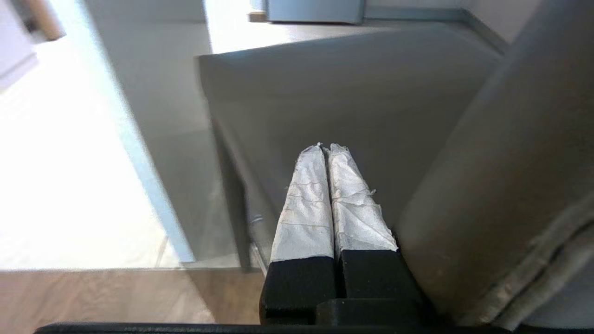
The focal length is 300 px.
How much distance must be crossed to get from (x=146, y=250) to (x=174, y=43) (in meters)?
0.557

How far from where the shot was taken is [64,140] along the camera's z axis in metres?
1.134

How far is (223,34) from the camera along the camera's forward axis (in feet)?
6.119

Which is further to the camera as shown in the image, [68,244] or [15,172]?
[15,172]

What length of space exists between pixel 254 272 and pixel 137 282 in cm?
30.1

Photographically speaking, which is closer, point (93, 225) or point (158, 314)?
point (158, 314)

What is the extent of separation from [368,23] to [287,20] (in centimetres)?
56.9

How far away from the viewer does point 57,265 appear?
2.607 feet

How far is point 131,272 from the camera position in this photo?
0.792 m

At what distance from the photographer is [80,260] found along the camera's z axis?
0.805 m

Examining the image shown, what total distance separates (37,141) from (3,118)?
24.9 centimetres

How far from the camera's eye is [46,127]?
1.186m

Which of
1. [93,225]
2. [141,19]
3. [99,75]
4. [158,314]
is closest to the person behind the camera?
[99,75]

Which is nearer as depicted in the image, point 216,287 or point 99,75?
point 99,75

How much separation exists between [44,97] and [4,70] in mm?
250

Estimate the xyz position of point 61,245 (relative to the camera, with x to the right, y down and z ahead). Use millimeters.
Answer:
(-663, 211, 835)

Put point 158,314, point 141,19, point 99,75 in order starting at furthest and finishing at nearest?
point 158,314 > point 141,19 > point 99,75

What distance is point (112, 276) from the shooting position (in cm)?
78.2

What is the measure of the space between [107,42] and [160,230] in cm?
62.0

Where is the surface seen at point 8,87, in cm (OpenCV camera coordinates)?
(-132.9, -37.9, 136.8)

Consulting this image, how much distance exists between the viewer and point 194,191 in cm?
80.6

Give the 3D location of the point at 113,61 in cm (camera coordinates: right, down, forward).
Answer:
(-25.2, -14.9, 40.8)

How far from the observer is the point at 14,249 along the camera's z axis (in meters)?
0.821
